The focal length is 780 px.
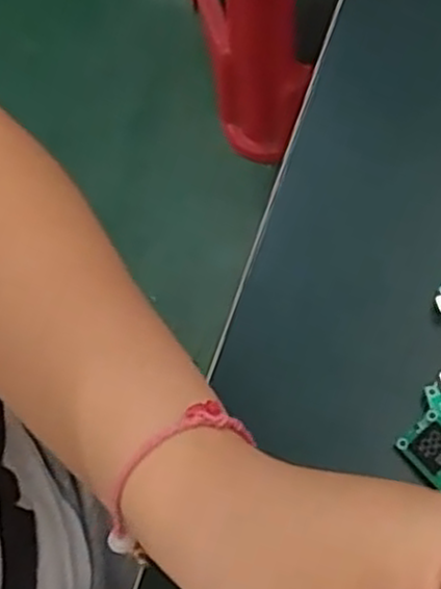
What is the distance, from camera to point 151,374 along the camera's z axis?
9.43 inches

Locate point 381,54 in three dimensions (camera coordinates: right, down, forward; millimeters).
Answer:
(73, -104, 365)

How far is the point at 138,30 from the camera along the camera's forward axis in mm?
1391

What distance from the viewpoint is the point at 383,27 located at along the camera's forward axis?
1.200ft

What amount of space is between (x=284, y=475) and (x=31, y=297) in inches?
4.35

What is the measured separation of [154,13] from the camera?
137.6 centimetres

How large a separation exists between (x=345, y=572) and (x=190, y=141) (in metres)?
1.181

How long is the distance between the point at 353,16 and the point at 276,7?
71.6 centimetres

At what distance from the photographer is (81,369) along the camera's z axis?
9.59 inches

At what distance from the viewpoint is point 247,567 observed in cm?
17.6

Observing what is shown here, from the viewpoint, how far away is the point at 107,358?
0.803 ft

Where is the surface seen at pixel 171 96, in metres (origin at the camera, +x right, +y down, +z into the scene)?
(-0.069, -0.300, 1.337)

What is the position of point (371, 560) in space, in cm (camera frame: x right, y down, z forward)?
(3.3, 5.8, 16.2)

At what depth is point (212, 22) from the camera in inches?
45.88

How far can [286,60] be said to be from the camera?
1.100m
